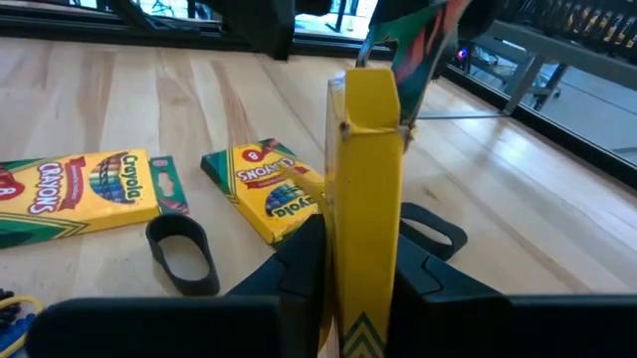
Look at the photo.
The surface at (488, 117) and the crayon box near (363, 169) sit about 19.6 in from each other.
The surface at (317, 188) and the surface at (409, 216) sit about 2.8 in from each other.
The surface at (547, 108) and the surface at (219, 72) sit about 152.8 in from each other.
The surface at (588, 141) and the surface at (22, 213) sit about 23.0 in from each other.
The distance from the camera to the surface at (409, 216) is 9.0 in.
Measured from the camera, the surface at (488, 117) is 18.9 in away.
